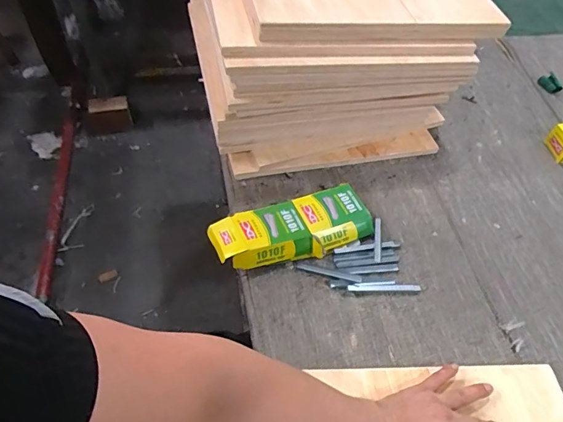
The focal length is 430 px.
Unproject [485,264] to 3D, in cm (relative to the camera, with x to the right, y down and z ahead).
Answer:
(33.2, 8.7, 69.2)

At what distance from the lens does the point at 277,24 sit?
601mm

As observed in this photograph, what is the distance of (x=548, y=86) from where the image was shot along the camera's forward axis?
0.981 m

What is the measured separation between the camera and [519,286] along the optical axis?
26.50 inches

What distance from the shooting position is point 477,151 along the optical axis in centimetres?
85.6

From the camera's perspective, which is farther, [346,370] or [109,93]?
[109,93]

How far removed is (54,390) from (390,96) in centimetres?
64.3

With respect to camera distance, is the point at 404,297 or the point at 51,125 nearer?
the point at 404,297

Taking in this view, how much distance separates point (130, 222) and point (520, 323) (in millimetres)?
1104

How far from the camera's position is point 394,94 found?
71.9 cm

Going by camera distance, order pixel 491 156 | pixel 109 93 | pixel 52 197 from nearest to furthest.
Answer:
pixel 491 156, pixel 52 197, pixel 109 93

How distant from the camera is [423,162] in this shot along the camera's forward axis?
32.42 inches

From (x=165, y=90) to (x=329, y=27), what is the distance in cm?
118.3

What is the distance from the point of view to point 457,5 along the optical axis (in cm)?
67.7

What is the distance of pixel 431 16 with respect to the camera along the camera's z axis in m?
0.654

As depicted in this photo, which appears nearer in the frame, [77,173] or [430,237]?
[430,237]

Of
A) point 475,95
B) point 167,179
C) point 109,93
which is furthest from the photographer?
point 109,93

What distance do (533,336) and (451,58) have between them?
44.0cm

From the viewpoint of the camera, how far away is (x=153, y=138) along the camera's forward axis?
1.562 metres

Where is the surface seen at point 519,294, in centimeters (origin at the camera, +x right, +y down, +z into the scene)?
(37.3, 13.2, 66.5)

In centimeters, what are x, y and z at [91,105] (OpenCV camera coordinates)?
(-67.2, -37.4, 154.1)

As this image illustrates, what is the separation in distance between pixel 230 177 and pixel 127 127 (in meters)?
0.960

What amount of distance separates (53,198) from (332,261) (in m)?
0.986
